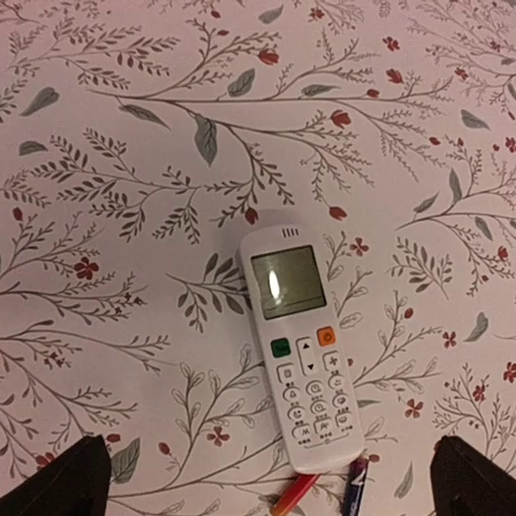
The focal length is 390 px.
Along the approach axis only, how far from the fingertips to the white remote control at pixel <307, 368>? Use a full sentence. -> Only counting the approach direction, the white remote control at pixel <307, 368> is forward of the fingertip plane by 10.2 cm.
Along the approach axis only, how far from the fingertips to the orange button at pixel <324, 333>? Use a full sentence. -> Only counting the approach direction, the orange button at pixel <324, 333> is forward of the fingertip plane by 11.4 cm.
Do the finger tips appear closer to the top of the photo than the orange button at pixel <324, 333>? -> No.
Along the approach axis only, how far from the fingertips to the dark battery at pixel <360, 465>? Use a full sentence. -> Only counting the approach direction, the dark battery at pixel <360, 465> is forward of the fingertip plane by 8.2 cm.
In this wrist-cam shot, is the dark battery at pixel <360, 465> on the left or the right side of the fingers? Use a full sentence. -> For alignment with the dark battery at pixel <360, 465>, the direction of travel is right.
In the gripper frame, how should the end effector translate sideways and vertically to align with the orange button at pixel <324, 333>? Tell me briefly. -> You'd move 3.0 cm right and 3.6 cm down.
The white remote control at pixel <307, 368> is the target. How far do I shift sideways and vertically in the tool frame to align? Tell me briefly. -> Go 2.0 cm right and 5.0 cm down.
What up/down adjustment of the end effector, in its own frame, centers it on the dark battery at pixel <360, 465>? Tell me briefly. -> You'd move 11.6 cm down.
